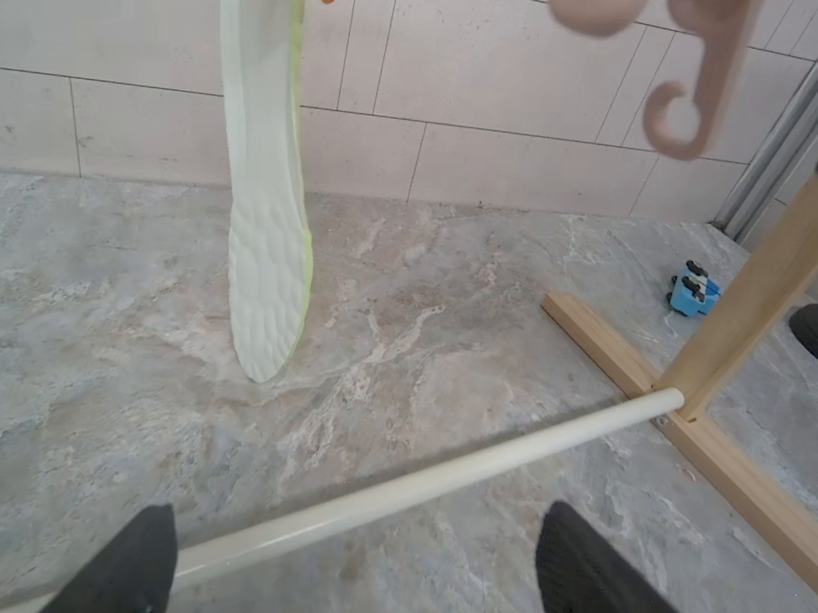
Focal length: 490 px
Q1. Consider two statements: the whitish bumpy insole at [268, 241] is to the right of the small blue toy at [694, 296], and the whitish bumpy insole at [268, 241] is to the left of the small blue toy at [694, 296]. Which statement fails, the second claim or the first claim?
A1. The first claim

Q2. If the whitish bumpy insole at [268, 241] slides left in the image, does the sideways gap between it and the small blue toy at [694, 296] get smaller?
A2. No

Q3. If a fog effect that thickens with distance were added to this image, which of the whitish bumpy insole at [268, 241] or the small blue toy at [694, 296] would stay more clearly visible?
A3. The whitish bumpy insole

